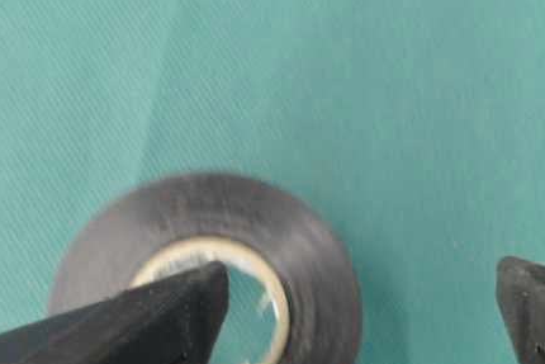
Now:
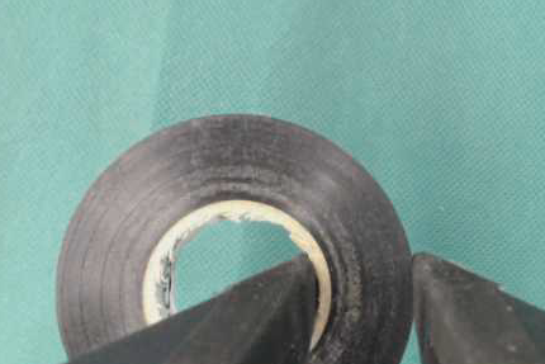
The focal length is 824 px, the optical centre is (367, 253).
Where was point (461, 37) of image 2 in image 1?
[477, 67]
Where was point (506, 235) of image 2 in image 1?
hidden
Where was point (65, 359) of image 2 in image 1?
out of view
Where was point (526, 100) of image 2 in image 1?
out of view
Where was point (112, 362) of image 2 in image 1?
on the gripper
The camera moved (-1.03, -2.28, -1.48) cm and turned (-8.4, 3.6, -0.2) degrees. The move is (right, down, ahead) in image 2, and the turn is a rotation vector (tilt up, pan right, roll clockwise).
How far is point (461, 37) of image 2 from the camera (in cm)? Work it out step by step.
Same point in image 1: (477, 67)
Lens distortion: small
With the camera's turn undone = (477, 67) rotated by (8.4, -3.6, 0.2) degrees = (429, -63)
Parallax in y = -63 - 37 = -100 px
Pixels from centre = -63 - 253 = -316 px
Depth = (focal length * move down - pixels from centre * move ahead) / parallax = (824 * (-2.28) - (-316) * (-1.48)) / (-100) = (-1878.72 - 467.68) / (-100) = -2346.4 / (-100) = 23.5 cm
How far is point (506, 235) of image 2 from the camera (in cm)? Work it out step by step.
Same point in image 1: hidden, so can't triangulate
Depth by eye ≈ 23.7 cm
